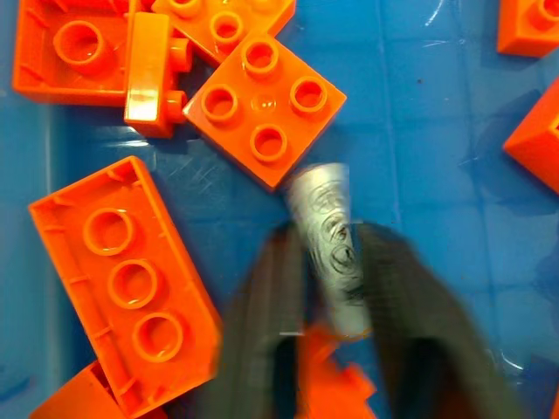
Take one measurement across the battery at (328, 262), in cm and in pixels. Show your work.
Physical size: about 4.6 cm
Edges: (314, 166), (340, 335)
Size in pixels = sqrt((340 - 314)^2 + (335 - 166)^2) = 171 px
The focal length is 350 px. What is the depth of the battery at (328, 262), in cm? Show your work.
Distance from the camera = focal length * physical size / size in pixels = 350 * 4.6 / 171 = 9.4 cm
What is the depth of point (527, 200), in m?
0.12
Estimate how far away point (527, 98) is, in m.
0.12
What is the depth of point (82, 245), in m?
0.09
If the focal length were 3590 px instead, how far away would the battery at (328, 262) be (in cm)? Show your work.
Distance from the camera = focal length * physical size / size in pixels = 3590 * 4.6 / 171 = 96.6 cm
